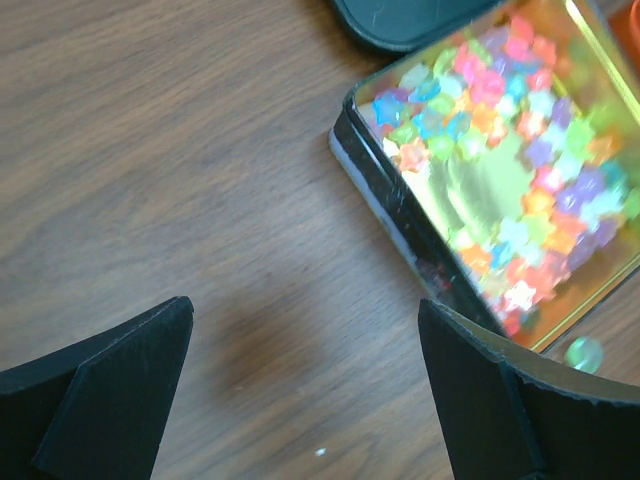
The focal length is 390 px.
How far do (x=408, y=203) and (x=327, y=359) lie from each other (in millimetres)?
104

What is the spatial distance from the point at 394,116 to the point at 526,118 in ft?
0.331

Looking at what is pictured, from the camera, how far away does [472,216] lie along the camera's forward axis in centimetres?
25.2

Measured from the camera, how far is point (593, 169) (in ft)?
0.877

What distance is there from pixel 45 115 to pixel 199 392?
0.179 m

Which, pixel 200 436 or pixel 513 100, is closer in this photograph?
pixel 200 436

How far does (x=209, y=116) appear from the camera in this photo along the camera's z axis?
0.772 ft

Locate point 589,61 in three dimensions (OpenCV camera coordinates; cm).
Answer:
(17.1, -11.8, 25.0)

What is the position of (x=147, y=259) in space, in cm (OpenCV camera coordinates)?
(-10.1, 0.9, 22.0)

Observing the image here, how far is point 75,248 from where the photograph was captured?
21.3cm

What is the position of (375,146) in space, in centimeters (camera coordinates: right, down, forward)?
(2.5, -4.9, 19.8)

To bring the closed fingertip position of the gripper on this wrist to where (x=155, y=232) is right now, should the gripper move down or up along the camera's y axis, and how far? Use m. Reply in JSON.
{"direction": "up", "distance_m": 0.031}

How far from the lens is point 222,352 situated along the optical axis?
22.2cm

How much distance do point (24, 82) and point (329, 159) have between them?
179 mm

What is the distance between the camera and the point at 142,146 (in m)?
0.226

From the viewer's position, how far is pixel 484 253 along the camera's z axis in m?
0.245

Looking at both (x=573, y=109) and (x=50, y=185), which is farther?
(x=573, y=109)

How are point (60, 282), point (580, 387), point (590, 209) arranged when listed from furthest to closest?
1. point (590, 209)
2. point (60, 282)
3. point (580, 387)

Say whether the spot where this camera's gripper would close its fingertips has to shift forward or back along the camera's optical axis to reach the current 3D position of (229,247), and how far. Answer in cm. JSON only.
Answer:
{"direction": "forward", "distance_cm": 8.1}

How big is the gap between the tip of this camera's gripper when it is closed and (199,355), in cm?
10.3

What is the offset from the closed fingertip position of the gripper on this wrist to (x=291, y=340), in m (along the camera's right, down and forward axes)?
(-0.012, 0.033, 0.081)

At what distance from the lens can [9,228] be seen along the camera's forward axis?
0.209 metres

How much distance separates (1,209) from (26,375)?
0.597ft

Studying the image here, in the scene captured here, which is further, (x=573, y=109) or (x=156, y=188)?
(x=573, y=109)

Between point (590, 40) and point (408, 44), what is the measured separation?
11.5 centimetres

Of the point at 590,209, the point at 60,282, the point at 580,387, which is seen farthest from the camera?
the point at 590,209

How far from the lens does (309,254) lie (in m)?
0.237
